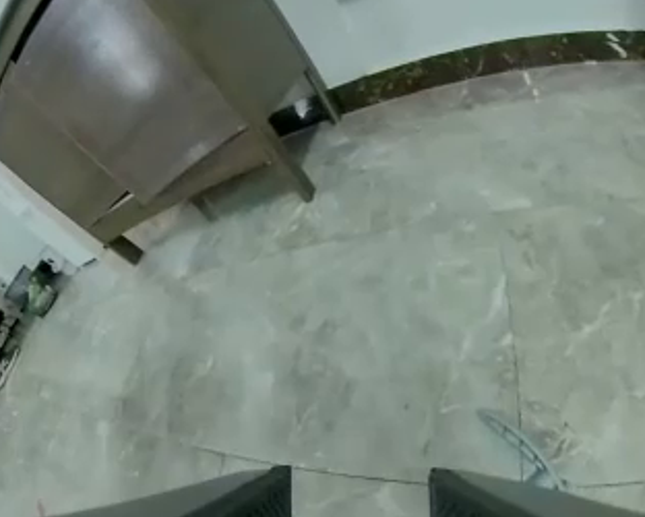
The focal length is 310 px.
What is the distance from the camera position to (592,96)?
1.904 feet

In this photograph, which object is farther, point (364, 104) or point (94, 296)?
point (94, 296)

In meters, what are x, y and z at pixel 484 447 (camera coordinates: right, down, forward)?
(0.175, 0.201, 0.268)

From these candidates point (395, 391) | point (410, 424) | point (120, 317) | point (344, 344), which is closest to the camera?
point (410, 424)

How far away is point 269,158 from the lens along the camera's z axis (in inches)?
27.23

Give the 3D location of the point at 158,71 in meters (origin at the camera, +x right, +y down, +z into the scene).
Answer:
(-0.317, -0.369, 0.555)

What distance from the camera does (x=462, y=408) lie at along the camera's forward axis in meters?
0.308

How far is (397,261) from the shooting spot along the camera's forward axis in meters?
0.506

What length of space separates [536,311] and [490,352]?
84 millimetres

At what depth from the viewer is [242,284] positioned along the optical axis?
671 mm

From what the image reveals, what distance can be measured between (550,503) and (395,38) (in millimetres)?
1066

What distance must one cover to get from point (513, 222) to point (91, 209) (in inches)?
44.63

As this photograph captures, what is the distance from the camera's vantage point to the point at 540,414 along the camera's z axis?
0.262m

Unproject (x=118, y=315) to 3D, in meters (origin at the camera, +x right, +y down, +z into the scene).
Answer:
(-0.664, 0.158, 0.926)

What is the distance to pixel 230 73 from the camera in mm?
602

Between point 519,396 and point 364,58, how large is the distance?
98.8cm

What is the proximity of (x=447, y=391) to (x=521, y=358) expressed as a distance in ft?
0.329

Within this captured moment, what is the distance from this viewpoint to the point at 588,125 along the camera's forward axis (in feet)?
1.710

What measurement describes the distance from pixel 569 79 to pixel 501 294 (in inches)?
29.41

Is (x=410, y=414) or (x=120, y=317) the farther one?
(x=120, y=317)

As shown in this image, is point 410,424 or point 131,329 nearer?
point 410,424

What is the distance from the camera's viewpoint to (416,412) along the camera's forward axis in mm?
330

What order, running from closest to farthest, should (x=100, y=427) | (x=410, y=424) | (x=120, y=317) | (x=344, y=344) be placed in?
1. (x=410, y=424)
2. (x=344, y=344)
3. (x=100, y=427)
4. (x=120, y=317)
